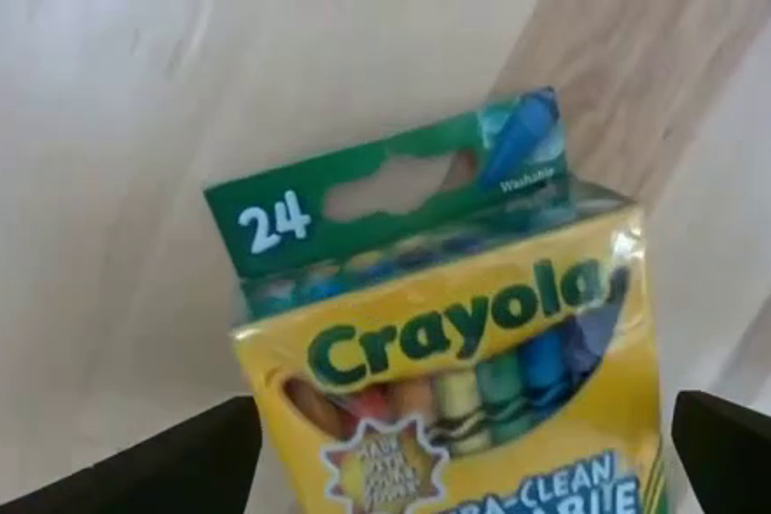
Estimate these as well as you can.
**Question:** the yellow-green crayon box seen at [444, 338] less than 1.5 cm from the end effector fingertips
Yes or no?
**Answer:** No.

